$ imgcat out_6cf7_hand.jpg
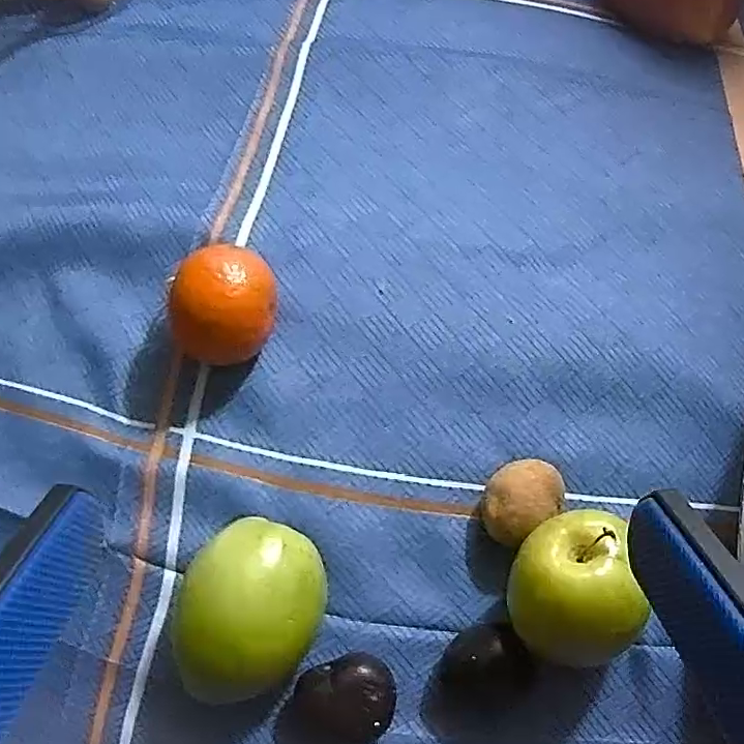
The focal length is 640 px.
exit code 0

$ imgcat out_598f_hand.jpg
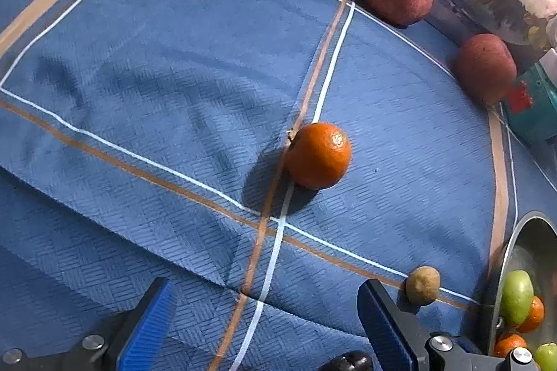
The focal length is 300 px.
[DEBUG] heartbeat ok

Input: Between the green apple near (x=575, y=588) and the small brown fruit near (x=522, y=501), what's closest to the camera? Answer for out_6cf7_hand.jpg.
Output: green apple
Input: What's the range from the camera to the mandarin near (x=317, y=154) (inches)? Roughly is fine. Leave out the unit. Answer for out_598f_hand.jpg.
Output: 6
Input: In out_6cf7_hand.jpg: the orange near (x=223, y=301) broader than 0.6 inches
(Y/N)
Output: Y.
